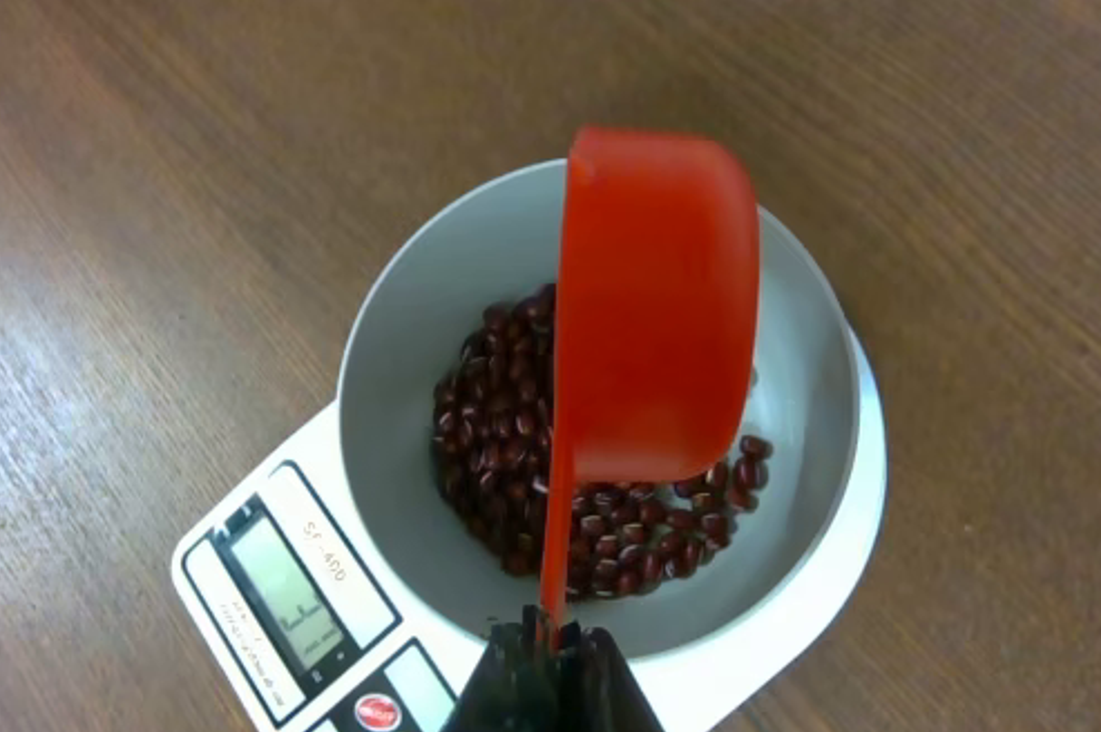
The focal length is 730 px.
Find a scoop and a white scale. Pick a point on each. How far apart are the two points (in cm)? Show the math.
Scoop: at (657, 273), depth: about 10.3 cm
White scale: at (345, 663), depth: about 22.6 cm
Gap across the image: about 13.0 cm
Depth gap = 22.6 - 10.3 = 12.3 cm
Distance = sqrt(gap across the image^2 + depth gap^2) = sqrt(13.0^2 + 12.3^2) = 17.9 cm
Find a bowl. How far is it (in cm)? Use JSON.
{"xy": [474, 262], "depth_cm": 19.7}
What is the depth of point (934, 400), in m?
0.236
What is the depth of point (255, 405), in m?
0.275
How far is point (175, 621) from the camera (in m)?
0.259
